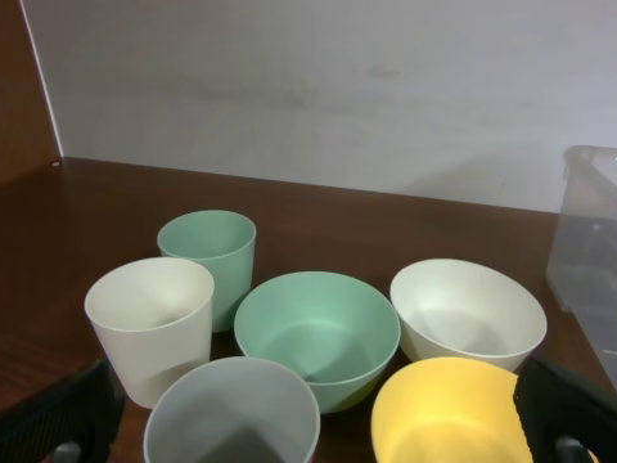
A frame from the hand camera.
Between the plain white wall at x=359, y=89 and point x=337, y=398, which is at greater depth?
plain white wall at x=359, y=89
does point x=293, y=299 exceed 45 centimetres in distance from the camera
No.
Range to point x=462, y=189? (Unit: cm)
60.0
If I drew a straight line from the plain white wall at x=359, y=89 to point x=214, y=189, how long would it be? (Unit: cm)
25.3
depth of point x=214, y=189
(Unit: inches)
24.5
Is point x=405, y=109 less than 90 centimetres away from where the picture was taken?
Yes.
